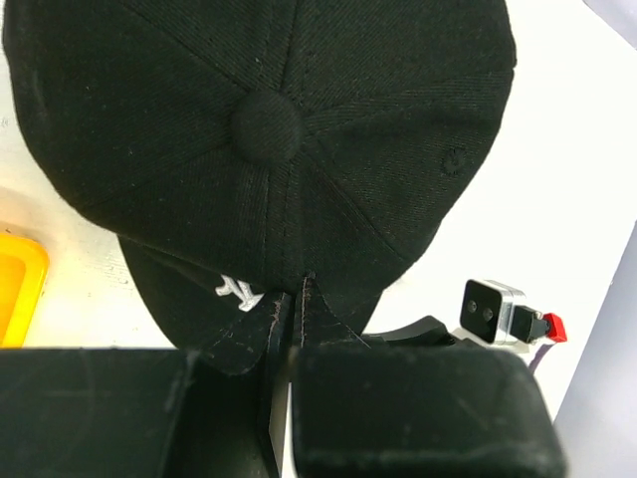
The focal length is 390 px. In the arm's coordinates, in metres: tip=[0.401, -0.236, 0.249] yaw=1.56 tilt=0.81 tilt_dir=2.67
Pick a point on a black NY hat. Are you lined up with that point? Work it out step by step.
Black NY hat: at (260, 144)
Spot straight below the gripper: (200, 219)
Offset right in the image ≈ -0.021 m, after correcting for the viewing angle (in raw pixels, the point is right of the landing spot)
Offset up in the image ≈ 0.051 m
Image right, in the arm's axes = (cos(yaw), sin(yaw)) = (cos(1.56), sin(1.56)) = (0.011, 1.000)
Image up, in the arm's axes = (-sin(yaw), cos(yaw)) = (-1.000, 0.011)
Move = offset right × image right + offset up × image up = -0.021 × (0.011, 1.000) + 0.051 × (-1.000, 0.011) = (-0.051, -0.020) m
New position = tip + move = (0.401, -0.236) + (-0.051, -0.020) = (0.350, -0.256) m
Length of the move = √((-0.051)² + (-0.020)²) = 0.055 m
Lined up (within 0.02 m)? 0.055 ≥ 0.02, so no
